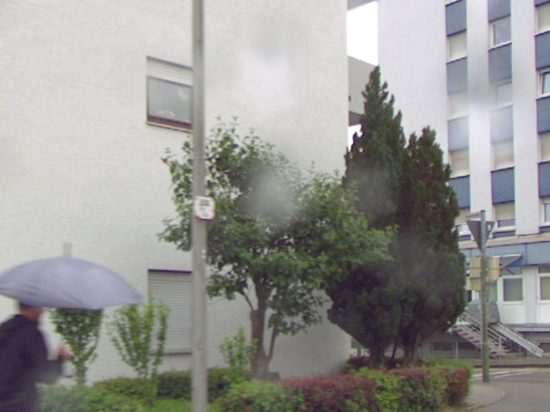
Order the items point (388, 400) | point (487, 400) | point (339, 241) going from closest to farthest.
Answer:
point (388, 400)
point (339, 241)
point (487, 400)

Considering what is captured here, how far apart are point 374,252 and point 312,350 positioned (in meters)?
4.98

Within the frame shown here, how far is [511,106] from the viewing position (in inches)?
1594

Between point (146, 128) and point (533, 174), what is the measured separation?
1145 inches

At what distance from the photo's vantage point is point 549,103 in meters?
39.2

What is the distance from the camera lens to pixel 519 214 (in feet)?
130

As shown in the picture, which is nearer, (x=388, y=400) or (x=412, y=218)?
(x=388, y=400)

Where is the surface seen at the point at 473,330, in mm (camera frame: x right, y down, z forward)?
(8854, 5539, 39133)

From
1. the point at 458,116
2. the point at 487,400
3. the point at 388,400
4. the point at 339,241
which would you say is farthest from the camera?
the point at 458,116

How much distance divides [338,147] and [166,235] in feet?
22.8

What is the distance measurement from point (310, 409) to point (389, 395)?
1.42m

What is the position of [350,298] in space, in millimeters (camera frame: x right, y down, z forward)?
(1190, 1468, 13709)

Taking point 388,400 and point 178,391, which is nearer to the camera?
point 388,400

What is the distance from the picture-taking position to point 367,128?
13.9 m

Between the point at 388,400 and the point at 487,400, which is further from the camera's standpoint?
the point at 487,400

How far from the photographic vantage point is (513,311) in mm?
39622

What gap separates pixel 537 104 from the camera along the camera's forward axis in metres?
39.5

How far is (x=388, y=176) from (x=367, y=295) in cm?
181

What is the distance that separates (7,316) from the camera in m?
4.80

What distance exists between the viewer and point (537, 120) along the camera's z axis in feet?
130

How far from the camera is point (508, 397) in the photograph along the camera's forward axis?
1421cm

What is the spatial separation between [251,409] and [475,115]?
116ft

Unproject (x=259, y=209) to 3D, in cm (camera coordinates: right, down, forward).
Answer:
(-24, 6, 1187)
